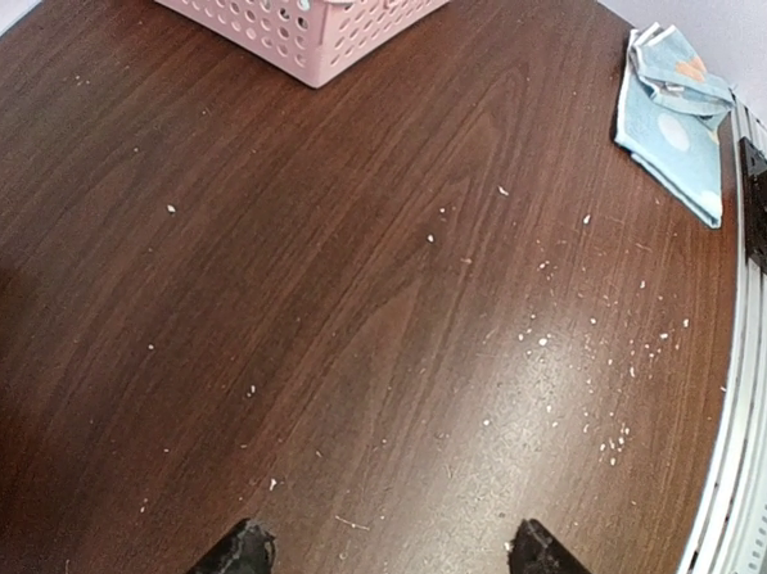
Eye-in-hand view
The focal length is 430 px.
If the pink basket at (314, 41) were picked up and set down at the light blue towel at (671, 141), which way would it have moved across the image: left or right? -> right
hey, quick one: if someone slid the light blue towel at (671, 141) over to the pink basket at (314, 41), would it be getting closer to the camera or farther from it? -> closer
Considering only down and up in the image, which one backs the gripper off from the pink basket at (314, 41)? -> down
